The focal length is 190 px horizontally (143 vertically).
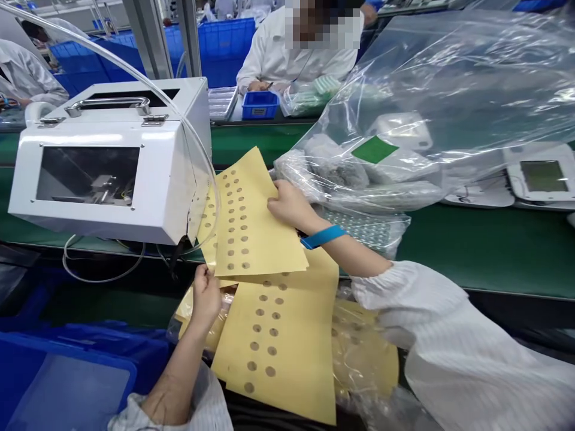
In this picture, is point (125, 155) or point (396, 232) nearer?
point (125, 155)

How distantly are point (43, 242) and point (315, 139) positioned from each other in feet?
2.317

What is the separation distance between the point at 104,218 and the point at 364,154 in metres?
0.416

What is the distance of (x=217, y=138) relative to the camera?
0.791 metres

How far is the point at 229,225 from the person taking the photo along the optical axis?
0.391m

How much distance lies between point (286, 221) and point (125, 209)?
0.241 m

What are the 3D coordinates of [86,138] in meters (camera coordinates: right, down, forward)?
(-0.215, -0.121, 0.141)

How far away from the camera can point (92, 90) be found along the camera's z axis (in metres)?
0.201

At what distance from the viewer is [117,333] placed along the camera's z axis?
50.8cm

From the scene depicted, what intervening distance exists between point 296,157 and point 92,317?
4.853 feet

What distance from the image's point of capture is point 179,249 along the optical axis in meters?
0.304

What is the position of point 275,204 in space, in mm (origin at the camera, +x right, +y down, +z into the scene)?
(-19, -25, 339)

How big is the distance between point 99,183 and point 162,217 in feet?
0.414

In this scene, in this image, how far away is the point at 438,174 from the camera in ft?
1.979

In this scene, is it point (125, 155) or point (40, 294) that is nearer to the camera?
point (125, 155)

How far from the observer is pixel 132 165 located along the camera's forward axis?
0.157 m

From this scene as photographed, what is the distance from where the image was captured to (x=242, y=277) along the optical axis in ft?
1.162

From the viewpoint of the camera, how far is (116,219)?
14.9 cm

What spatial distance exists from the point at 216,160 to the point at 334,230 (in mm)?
749

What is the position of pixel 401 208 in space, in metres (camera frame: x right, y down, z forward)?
(0.174, -0.017, 0.440)
